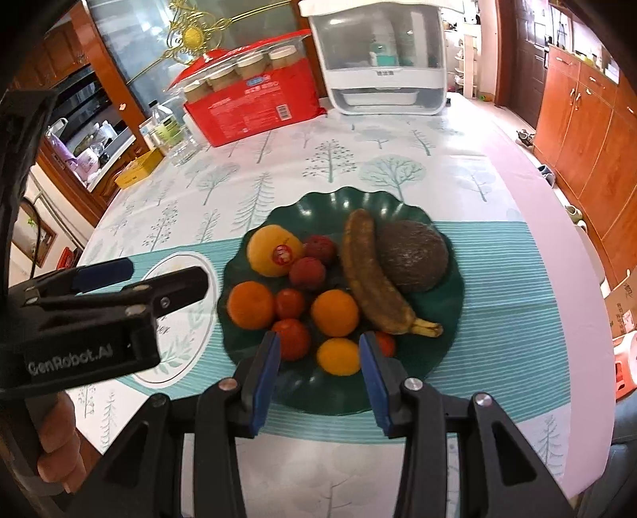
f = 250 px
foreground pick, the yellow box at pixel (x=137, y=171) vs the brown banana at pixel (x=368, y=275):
The brown banana
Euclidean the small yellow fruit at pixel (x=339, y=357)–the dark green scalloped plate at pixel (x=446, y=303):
0.10 metres
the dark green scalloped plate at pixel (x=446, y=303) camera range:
0.19 metres
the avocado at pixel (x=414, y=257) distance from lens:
0.18 metres
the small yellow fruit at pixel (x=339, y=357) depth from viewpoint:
0.18 metres
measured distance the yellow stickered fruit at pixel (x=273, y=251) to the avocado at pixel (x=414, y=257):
0.13 metres
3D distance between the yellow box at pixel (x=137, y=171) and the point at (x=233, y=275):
0.66 metres
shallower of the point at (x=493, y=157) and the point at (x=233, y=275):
The point at (x=233, y=275)
